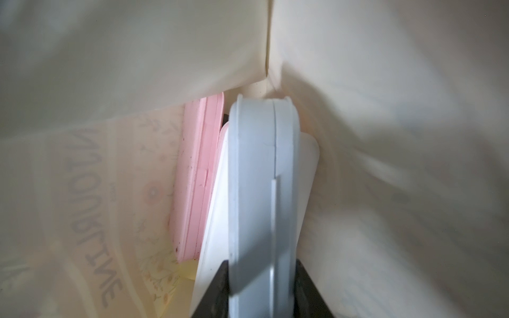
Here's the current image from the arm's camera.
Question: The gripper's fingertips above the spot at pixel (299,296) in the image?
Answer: Yes.

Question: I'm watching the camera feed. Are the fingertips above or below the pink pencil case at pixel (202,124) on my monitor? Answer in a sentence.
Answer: The fingertips appear below the pink pencil case at pixel (202,124) in the image.

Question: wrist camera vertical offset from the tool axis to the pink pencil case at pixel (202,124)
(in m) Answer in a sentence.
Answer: On the wrist cam picture, the pink pencil case is away from where the fingers aim, vertically, by 0.038 metres up.

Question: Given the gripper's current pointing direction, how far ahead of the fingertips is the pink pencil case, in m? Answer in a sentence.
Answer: Counting only the direction the gripper points, the pink pencil case is ahead of the jaw tips by 0.123 metres.

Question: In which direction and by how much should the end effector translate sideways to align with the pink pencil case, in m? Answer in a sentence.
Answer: To be in line with the pink pencil case, the fingertips should slide 0.058 metres to the left.

